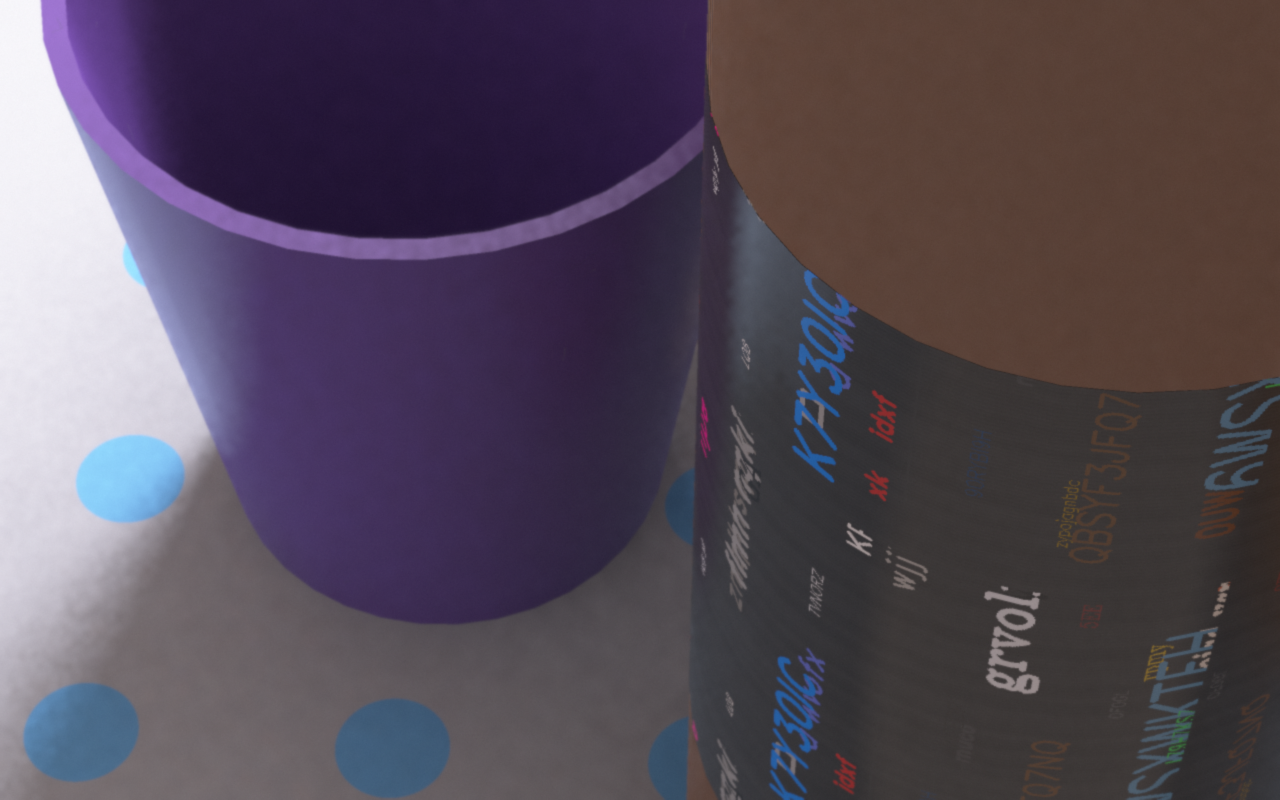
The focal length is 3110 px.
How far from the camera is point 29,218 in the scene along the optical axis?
47.8 cm

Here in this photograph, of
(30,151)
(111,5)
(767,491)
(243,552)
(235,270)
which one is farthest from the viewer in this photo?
(30,151)

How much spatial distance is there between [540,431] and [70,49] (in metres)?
0.075

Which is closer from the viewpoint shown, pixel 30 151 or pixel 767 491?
pixel 767 491

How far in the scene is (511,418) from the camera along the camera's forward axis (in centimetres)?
38.5

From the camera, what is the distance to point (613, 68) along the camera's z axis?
1.400 ft

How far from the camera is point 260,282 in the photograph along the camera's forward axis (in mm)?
359

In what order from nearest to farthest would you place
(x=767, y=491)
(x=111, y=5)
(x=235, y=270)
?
(x=767, y=491) < (x=235, y=270) < (x=111, y=5)

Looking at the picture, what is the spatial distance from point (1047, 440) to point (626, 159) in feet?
0.548

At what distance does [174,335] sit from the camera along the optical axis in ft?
1.298

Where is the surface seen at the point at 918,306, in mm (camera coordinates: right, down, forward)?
(24, -8, 269)

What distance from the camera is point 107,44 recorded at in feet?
1.280

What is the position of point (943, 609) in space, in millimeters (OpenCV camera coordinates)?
(29, 20, 302)

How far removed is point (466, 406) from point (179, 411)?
0.089m

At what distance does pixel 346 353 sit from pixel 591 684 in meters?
0.079

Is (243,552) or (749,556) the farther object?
(243,552)

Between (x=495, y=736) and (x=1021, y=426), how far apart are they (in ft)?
0.531

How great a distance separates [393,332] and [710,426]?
5.6cm

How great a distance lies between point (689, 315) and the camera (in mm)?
398

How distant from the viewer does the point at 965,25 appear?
0.794 feet

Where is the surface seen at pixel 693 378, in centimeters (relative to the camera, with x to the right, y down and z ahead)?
(0.8, -0.3, 45.9)

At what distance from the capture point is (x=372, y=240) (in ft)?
1.150

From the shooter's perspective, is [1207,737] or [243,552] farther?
[243,552]
